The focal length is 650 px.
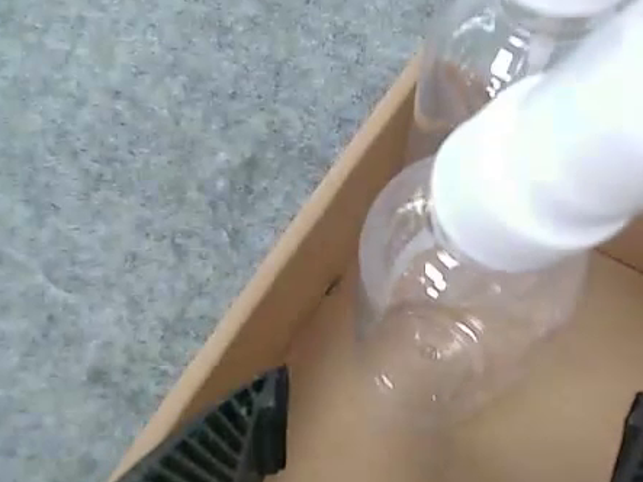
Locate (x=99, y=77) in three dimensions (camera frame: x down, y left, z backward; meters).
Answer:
(-0.061, 0.083, -0.255)

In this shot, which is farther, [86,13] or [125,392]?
[86,13]

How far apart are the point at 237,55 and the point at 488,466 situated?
0.18 meters

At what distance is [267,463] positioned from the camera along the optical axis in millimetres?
119

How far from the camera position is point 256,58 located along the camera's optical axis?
261 millimetres

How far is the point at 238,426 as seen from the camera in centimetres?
11.5

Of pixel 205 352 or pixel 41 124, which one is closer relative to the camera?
pixel 205 352

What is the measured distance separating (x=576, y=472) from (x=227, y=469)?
0.13m

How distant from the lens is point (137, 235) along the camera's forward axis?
22.9cm

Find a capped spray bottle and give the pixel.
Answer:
(460,289)

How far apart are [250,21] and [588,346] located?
7.01 inches

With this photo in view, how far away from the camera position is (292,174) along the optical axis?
24.2cm

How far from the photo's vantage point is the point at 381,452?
7.79 inches

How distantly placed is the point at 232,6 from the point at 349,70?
54 mm

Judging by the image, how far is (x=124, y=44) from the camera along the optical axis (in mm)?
262

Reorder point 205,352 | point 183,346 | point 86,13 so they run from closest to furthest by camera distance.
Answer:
point 205,352, point 183,346, point 86,13

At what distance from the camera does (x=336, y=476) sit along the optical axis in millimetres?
195

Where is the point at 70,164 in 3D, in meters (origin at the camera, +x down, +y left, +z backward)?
(-0.027, 0.088, -0.239)
